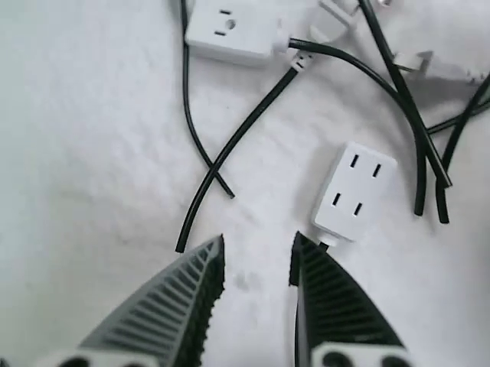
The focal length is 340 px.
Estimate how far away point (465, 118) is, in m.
0.178
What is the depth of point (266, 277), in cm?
20.8
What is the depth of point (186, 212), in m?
0.218
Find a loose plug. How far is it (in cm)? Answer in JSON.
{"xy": [420, 63], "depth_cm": 18.1}
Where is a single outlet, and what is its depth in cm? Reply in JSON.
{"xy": [230, 28], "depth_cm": 19.0}
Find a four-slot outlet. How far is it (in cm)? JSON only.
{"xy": [354, 190], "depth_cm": 18.9}
